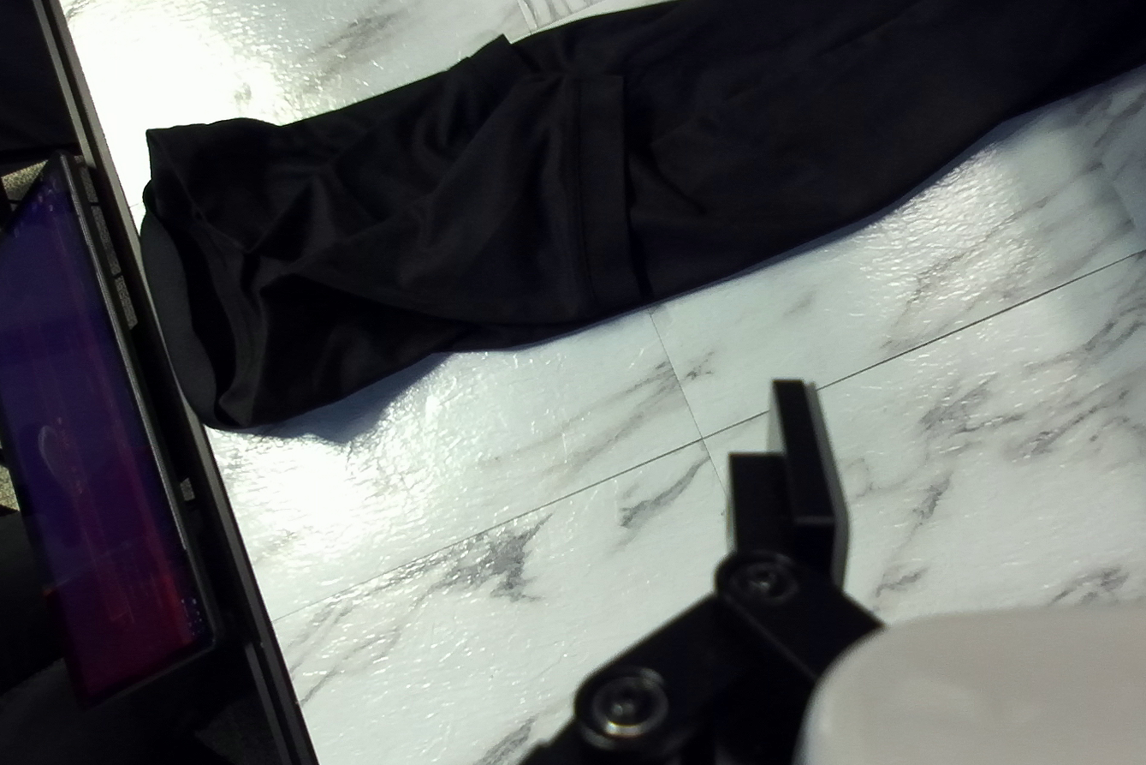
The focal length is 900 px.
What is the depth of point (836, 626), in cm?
9.8
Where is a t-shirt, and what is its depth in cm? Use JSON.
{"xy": [711, 140], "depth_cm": 59.0}
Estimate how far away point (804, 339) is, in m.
0.582
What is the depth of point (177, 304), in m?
0.590
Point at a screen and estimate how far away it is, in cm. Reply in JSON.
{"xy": [88, 433], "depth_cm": 63.5}
